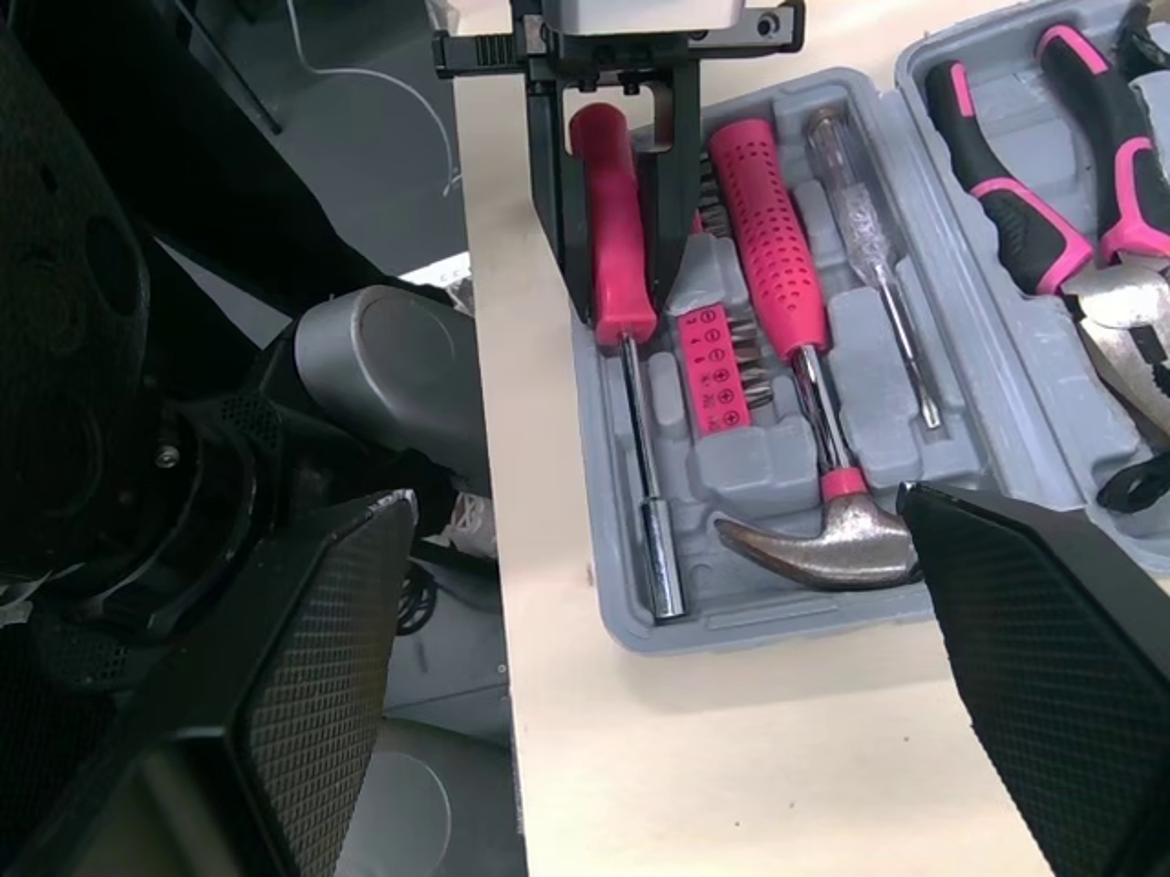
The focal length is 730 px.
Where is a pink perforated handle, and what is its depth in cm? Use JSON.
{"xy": [598, 132], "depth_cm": 23.8}
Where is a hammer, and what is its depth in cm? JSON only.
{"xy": [863, 549], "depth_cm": 19.4}
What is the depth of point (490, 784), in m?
0.319
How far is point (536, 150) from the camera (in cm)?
21.3
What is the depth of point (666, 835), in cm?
19.8
